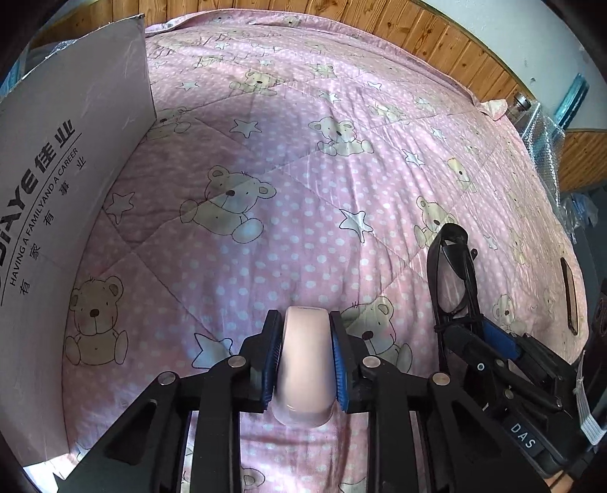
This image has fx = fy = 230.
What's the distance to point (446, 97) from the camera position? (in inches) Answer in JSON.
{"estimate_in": 16}
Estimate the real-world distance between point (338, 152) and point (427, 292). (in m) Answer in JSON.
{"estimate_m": 0.14}
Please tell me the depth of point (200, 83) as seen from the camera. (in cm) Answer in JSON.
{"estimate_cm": 21}
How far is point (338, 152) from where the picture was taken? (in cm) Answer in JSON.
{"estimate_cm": 19}
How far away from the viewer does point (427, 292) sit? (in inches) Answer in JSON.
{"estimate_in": 6}
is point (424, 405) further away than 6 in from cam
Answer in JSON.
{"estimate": false}
